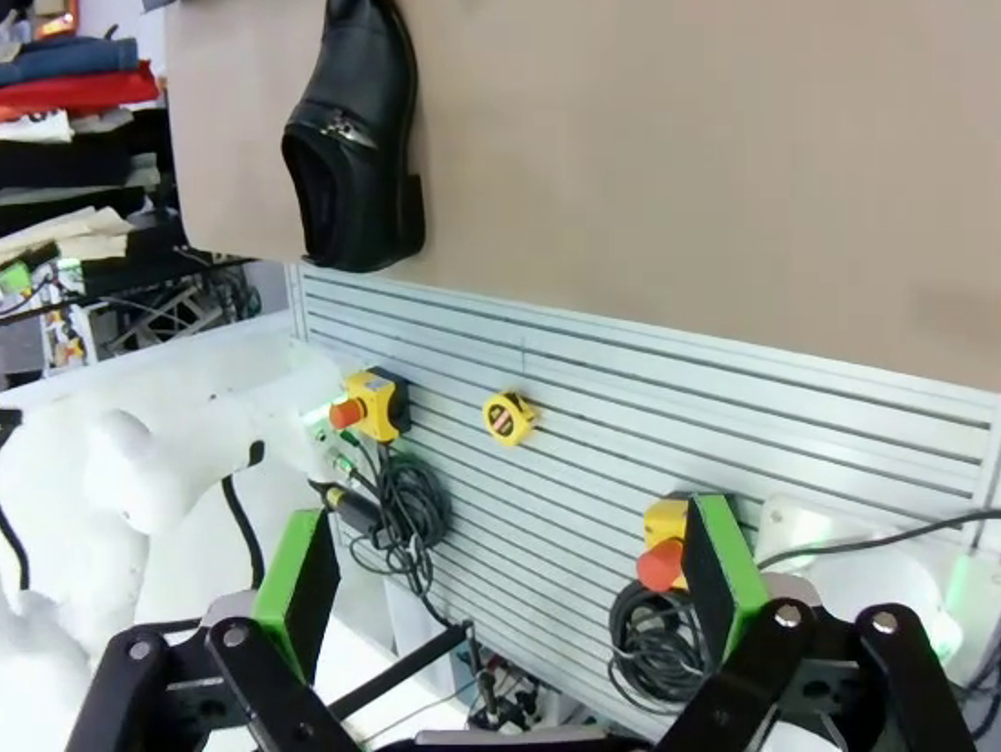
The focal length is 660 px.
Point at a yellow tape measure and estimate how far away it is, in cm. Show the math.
Position in the image: (508, 416)
Opposite edges: (490, 400), (526, 436)
Span in the image = sqrt((526 - 490)^2 + (436 - 400)^2) = 51 px
Actual span: about 6.0 cm
Depth = focal length * actual span / span in the image = 660 * 6.0 / 51 = 77.6 cm
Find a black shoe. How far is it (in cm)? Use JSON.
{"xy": [346, 133], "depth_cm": 49.7}
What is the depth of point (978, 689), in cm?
39.4
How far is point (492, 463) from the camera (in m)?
0.814
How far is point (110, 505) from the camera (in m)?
0.750
